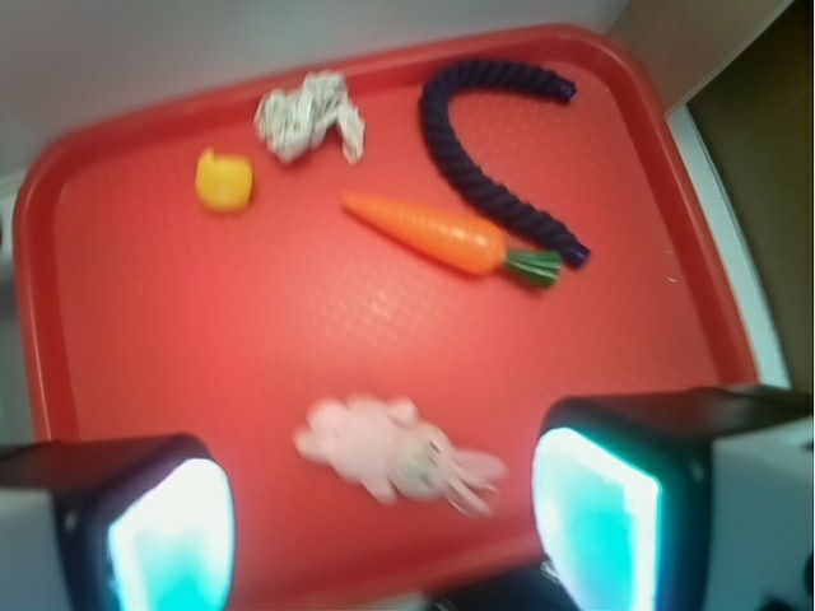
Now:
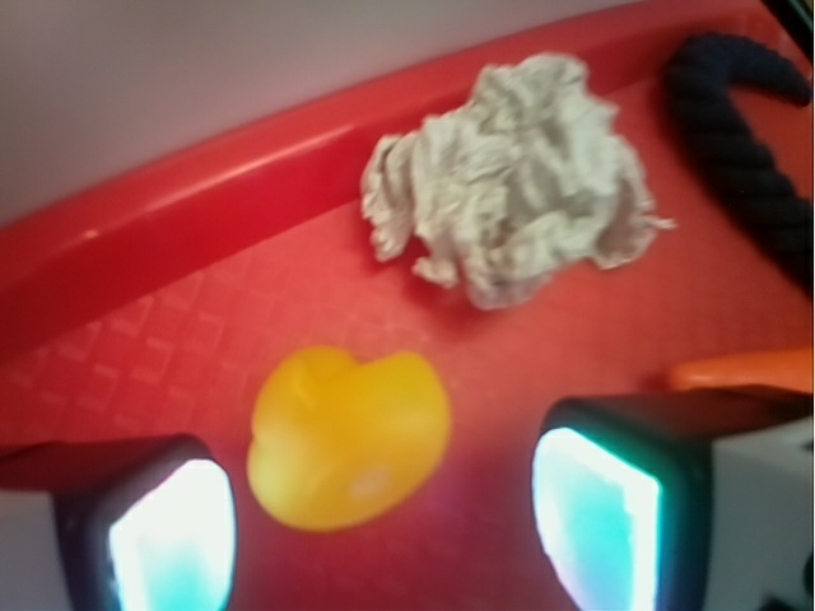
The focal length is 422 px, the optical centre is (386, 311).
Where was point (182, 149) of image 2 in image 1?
[205, 94]
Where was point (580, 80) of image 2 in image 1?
[335, 84]
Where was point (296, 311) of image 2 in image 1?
[232, 155]
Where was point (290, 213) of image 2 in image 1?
[239, 121]
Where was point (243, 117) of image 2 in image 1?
[226, 85]
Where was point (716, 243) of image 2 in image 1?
[417, 165]
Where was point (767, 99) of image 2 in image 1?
[515, 100]
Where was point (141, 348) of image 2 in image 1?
[182, 156]
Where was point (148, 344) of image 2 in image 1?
[184, 155]
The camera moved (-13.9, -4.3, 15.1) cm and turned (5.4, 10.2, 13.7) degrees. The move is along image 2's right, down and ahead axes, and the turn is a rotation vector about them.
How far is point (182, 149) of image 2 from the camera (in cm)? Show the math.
In image 1: (205, 94)
Lens distortion: too large to triangulate
Depth by eye ≈ 8.2 cm
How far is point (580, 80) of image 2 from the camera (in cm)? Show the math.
In image 1: (335, 84)
Lens distortion: too large to triangulate
Depth by eye ≈ 8.3 cm
